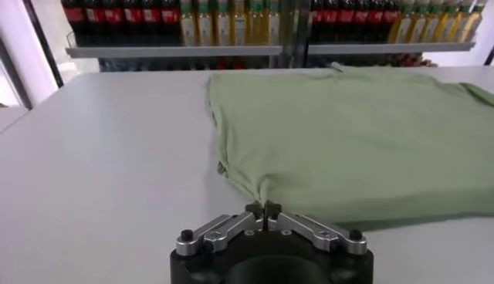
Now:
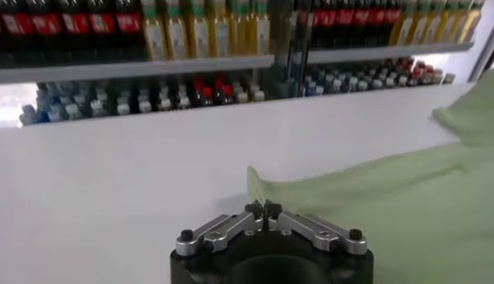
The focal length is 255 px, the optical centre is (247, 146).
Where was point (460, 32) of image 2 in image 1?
[460, 33]
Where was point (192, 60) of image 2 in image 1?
[216, 46]
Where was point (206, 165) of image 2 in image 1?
[204, 94]
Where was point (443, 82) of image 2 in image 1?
hidden
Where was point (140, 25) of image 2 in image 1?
[177, 18]
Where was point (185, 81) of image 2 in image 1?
[210, 63]
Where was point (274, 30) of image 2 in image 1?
[283, 25]
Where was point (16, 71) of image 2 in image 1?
[90, 49]
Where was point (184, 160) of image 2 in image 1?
[192, 92]
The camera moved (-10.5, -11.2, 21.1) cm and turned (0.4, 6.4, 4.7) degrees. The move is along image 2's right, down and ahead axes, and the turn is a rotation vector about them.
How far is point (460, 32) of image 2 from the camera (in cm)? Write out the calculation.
In image 1: (460, 33)
Lens distortion: small
With the camera's turn undone = (460, 33) rotated by (-0.4, -6.4, -4.7) degrees = (406, 29)
Disparity in x = 406 − 460 = -54 px
Pixels from centre = 406 − 247 = 159 px
Depth = (focal length × move right − pixels from centre × move ahead) / disparity = (255 × (-10.5) − 159 × 21.1) / (-54) = (-2677.5 − 3354.9) / (-54) = -6032.4 / (-54) = 111.7 cm
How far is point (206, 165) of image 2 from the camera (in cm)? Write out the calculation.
In image 1: (204, 94)
Lens distortion: small
With the camera's turn undone = (204, 94) rotated by (-0.4, -6.4, -4.7) degrees = (170, 99)
Disparity in y = 99 − 165 = -66 px
Pixels from centre = 99 − 146 = -47 px
Depth = (focal length × move down − pixels from centre × move ahead) / disparity = (255 × (-11.2) − (-47) × 21.1) / (-66) = (-2856 − (-991.7)) / (-66) = -1864.3 / (-66) = 28.2 cm
